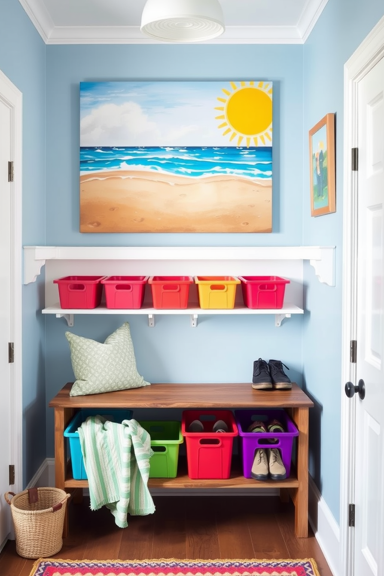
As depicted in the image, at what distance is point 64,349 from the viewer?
10.3 ft

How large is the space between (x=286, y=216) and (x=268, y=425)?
117 centimetres

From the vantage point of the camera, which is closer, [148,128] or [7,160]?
[7,160]

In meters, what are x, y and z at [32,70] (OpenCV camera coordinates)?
(-0.82, -1.12, 2.82)

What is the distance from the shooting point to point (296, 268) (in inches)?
124

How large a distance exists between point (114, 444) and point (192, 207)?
1349mm

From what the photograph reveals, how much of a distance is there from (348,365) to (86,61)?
7.19 feet

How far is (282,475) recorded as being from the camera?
106 inches

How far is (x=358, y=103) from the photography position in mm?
2126

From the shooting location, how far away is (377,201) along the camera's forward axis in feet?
6.33

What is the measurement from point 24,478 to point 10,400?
469mm

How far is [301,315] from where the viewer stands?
3160 mm

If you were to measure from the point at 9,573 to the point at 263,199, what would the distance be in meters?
2.23

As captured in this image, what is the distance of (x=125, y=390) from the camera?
2.92 metres

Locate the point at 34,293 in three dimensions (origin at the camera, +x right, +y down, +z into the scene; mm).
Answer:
(-850, 32, 2944)

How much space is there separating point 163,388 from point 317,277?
102 cm

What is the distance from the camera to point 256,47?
3.09 metres

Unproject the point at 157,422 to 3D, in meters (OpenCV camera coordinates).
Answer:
(-0.19, 0.76, 3.08)

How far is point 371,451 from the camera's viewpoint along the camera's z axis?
6.60ft

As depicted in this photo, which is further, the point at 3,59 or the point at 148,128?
the point at 148,128

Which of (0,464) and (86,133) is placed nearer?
(0,464)
